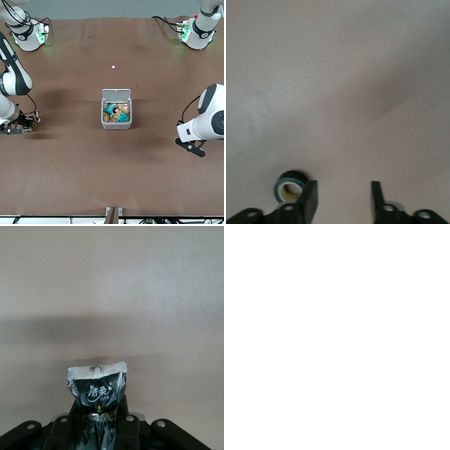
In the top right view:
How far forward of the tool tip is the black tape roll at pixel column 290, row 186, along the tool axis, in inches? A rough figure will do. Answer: 5
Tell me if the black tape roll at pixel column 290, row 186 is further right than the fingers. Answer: no
